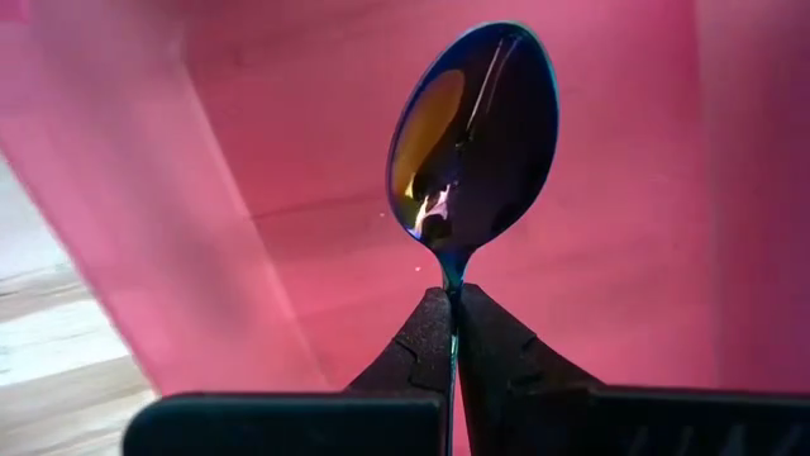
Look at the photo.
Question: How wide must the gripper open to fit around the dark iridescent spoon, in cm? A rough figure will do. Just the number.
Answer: 5

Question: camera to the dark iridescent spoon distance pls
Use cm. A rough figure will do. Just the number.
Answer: 9

